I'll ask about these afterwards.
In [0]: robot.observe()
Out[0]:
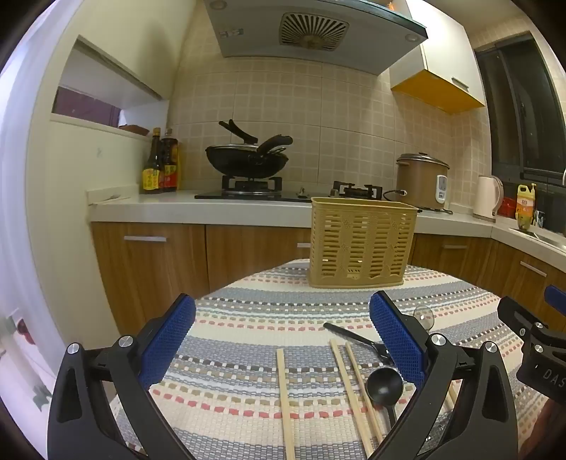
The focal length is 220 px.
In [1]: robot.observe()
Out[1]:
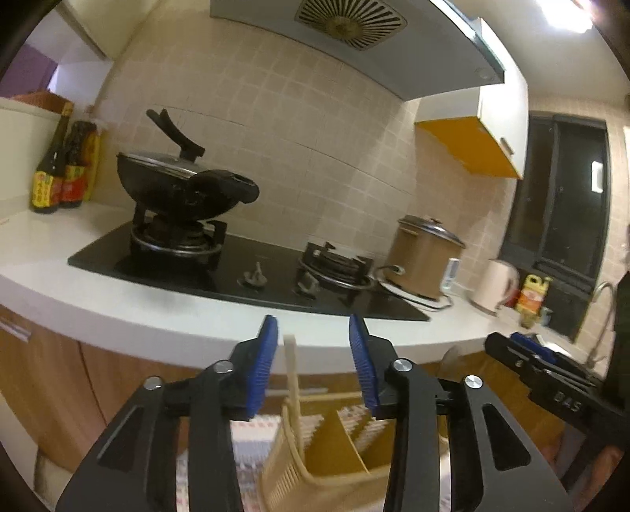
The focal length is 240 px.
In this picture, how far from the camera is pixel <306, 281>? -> 45.4 centimetres
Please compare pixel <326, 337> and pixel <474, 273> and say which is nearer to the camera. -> pixel <326, 337>
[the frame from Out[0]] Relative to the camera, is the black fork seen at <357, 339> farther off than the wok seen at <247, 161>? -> no
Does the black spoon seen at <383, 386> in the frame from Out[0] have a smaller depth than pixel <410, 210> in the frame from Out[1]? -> yes
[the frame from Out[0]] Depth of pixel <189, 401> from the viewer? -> 13.9 centimetres
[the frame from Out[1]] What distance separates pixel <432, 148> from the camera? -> 98.4 centimetres
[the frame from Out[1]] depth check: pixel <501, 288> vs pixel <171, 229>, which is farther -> pixel <501, 288>
